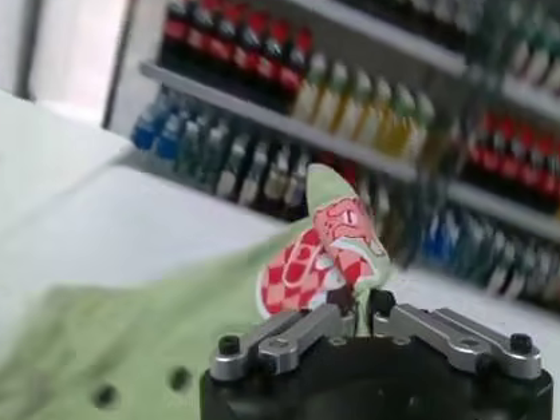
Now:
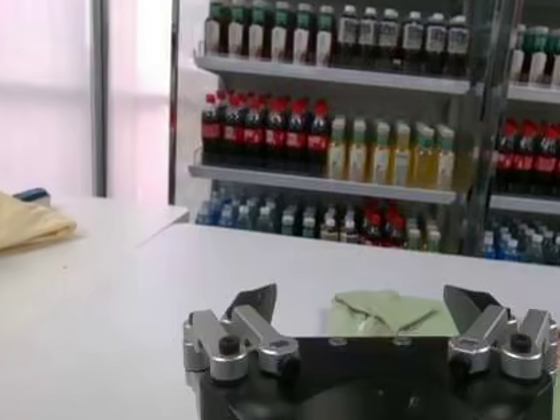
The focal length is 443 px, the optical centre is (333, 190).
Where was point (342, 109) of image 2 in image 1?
[326, 48]
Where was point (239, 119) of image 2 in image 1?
[209, 25]
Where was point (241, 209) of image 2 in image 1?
[190, 126]
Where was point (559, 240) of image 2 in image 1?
[497, 239]
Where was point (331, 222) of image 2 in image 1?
[284, 165]
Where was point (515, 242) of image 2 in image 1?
[456, 231]
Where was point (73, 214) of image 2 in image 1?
out of view
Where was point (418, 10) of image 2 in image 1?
out of view
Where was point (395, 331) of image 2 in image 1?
hidden
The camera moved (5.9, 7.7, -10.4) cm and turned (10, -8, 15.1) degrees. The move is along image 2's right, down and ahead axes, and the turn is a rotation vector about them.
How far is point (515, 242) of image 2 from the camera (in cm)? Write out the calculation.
Same point in image 1: (456, 231)
Lens distortion: small
Corrected for the turn = (456, 231) rotated by (-10, 8, -15.1) degrees = (547, 269)
Shift in x = 547 − 515 = 32 px
Pixels from centre = 547 − 333 = 214 px
Depth = (focal length × move right − pixels from centre × move ahead) ÷ shift = (443 × 5.9 − 214 × (-10.4)) ÷ 32 = (2613.7 − (-2225.6)) ÷ 32 = 4839.3 ÷ 32 = 151.2 cm
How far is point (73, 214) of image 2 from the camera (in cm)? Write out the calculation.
Same point in image 1: out of view, so can't triangulate
Estimated depth ≈ 67.5 cm
